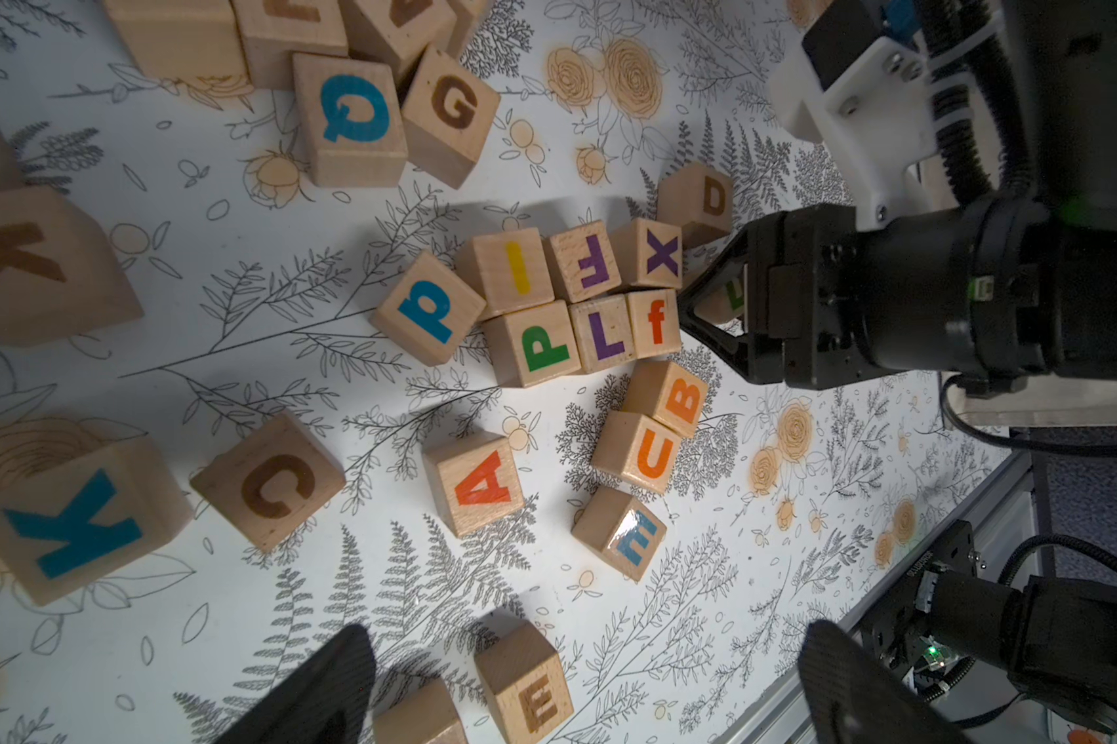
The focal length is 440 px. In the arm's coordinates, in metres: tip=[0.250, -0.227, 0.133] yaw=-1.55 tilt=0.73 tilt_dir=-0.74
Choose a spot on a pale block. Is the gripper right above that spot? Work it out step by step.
Pale block: pixel (429, 313)
Going straight down, the gripper lands at: (461, 538)
Error right in the picture ≈ -0.013 m
Error up in the picture ≈ 0.079 m
Picture right, in the arm's axes = (cos(yaw), sin(yaw)) = (cos(-1.55), sin(-1.55)) = (0.021, -1.000)
Picture up, in the arm's axes = (-sin(yaw), cos(yaw)) = (1.000, 0.021)
Move = error right * picture right + error up * picture up = -0.013 * (0.021, -1.000) + 0.079 * (1.000, 0.021) = (0.079, 0.015) m
Target = tip + move = (0.250, -0.227) + (0.079, 0.015) = (0.329, -0.212) m
Distance to move = sqrt(0.079^2 + 0.015^2) = 0.080 m
Lined up (within 0.02 m)? 0.080 >= 0.02, so no
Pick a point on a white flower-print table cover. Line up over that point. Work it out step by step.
White flower-print table cover: pixel (92, 686)
Going straight down, the gripper lands at: (461, 538)
Error right in the picture ≈ -0.107 m
Error up in the picture ≈ -0.035 m
Picture right, in the arm's axes = (cos(yaw), sin(yaw)) = (cos(-1.55), sin(-1.55)) = (0.021, -1.000)
Picture up, in the arm's axes = (-sin(yaw), cos(yaw)) = (1.000, 0.021)
Move = error right * picture right + error up * picture up = -0.107 * (0.021, -1.000) + (-0.035) * (1.000, 0.021) = (-0.037, 0.106) m
Target = tip + move = (0.250, -0.227) + (-0.037, 0.106) = (0.213, -0.121) m
Distance to move = sqrt((-0.037)^2 + 0.106^2) = 0.112 m
Lined up to begin with (within 0.02 m)? 0.112 >= 0.02, so no
